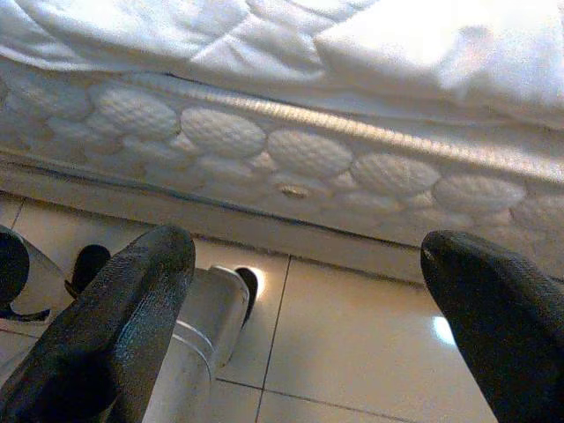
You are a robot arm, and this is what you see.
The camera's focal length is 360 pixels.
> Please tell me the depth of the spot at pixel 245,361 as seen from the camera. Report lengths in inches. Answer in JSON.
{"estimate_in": 25.2}
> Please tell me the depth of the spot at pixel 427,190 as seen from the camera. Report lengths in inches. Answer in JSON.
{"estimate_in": 11.6}
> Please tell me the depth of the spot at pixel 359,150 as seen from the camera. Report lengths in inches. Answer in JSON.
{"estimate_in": 10.2}
